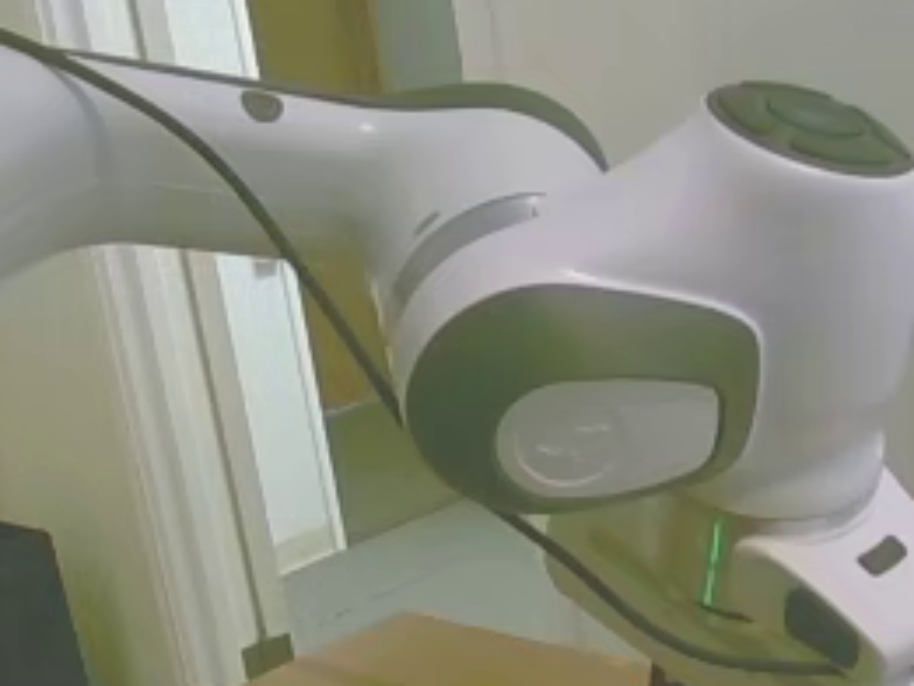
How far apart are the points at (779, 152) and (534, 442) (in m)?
0.113
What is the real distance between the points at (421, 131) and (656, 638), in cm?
22.9
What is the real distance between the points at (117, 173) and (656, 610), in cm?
26.8
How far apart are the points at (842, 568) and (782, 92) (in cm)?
16.2
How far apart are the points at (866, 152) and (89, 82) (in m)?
0.241
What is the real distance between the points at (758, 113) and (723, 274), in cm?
5.0
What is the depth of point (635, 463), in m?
0.427
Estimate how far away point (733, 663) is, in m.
0.547
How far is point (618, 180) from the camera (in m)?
0.425
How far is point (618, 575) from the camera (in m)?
0.581
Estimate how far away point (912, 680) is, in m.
0.486
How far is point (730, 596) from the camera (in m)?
0.497
